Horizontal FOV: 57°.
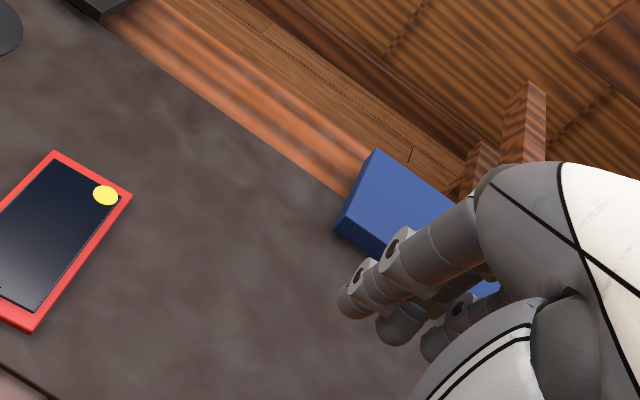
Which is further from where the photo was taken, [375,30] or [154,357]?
[375,30]

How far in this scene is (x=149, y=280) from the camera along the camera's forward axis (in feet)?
1.54

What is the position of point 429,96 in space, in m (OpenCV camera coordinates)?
(0.459, -0.434, 2.467)

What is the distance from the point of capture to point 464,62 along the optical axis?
7.723 feet

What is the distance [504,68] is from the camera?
2.32m

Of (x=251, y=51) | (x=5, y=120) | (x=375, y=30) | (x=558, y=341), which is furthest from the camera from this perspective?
(x=375, y=30)

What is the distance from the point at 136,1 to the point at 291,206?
1.062 ft

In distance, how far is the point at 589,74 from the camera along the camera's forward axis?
2233mm

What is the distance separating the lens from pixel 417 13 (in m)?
2.26

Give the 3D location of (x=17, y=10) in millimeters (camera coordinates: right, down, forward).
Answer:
(-298, -187, 580)

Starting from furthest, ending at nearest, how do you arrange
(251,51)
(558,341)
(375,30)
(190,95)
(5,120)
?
(375,30) > (251,51) > (190,95) > (5,120) > (558,341)

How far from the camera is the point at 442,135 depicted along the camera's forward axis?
2.49 metres

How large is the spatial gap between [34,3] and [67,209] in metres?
0.27

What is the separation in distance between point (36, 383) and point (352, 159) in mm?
449

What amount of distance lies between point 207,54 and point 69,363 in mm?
425

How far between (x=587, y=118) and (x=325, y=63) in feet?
3.51

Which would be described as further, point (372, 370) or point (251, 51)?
point (251, 51)

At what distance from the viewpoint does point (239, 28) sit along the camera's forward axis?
2.27 m

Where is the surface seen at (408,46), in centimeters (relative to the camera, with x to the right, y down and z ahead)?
(35.9, -62.3, 238.7)

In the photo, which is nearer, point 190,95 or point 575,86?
point 190,95

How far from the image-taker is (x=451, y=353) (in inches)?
3.61

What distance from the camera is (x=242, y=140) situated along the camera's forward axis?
63.3cm

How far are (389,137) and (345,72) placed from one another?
35.4 cm
